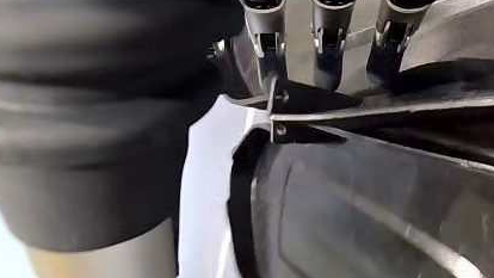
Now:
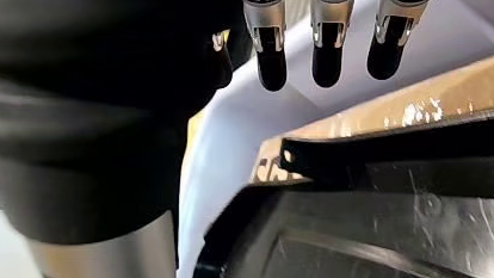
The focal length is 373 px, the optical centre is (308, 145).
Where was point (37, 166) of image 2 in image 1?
on the gripper
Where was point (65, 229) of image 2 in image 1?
on the gripper
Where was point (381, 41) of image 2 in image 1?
on the gripper
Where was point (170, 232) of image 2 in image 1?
on the gripper
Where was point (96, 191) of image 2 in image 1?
on the gripper
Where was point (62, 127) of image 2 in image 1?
on the gripper
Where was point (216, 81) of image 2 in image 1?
on the gripper
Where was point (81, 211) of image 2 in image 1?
on the gripper
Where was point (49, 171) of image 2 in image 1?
on the gripper
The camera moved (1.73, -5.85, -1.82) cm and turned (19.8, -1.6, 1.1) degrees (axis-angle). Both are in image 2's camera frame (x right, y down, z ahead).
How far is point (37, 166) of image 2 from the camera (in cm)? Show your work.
Same point in image 1: it moves with the camera, so can't triangulate
Depth ≈ 5.6 cm
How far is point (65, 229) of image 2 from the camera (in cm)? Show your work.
Same point in image 1: it moves with the camera, so can't triangulate
Depth ≈ 6.3 cm
